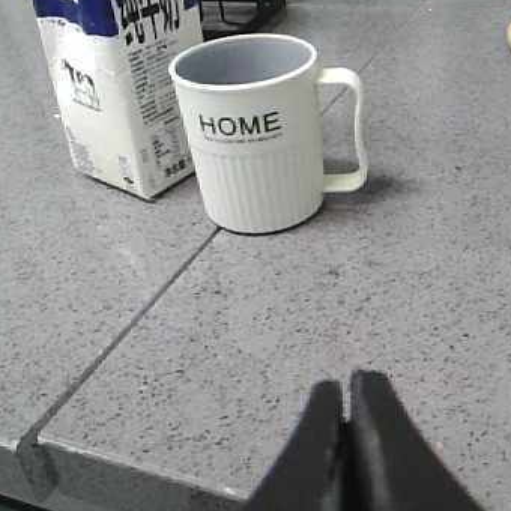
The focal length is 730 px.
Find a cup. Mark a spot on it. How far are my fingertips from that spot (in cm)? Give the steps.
Where the fingertips would meet: at (358, 433), depth ≈ 11.7 cm
Cup: at (248, 99), depth ≈ 37.6 cm
Ahead = object depth - fingertip depth = 37.6 - 11.7 = 25.9 cm
Right of the fingertips ≈ -5.4 cm
Down from the fingertips ≈ -10.0 cm
Total distance = sqrt(ahead^2 + right^2 + down^2) = sqrt(25.9^2 + (-5.4)^2 + (-10.0)^2) = 28.3 cm
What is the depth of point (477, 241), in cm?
41.0
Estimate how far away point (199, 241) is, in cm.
43.3
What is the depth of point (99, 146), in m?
0.47
